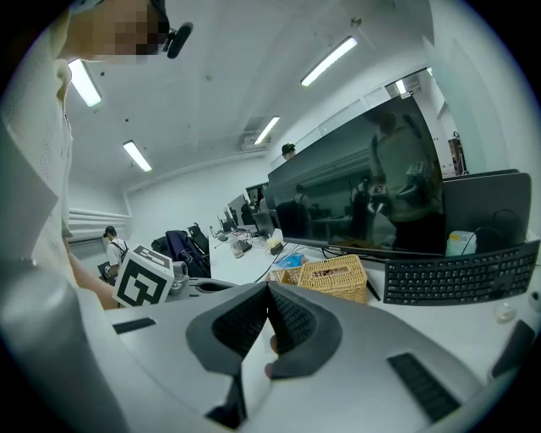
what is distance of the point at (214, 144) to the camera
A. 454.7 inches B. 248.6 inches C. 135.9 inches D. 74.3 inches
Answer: C
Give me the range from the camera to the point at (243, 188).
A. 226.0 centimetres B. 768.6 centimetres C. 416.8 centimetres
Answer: C
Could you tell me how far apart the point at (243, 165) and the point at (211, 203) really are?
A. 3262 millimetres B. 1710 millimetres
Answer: B
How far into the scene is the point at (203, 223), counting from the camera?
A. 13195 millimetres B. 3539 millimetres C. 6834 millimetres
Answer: B
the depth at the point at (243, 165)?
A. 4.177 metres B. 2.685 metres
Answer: A
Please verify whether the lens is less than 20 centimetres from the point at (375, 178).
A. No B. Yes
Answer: A
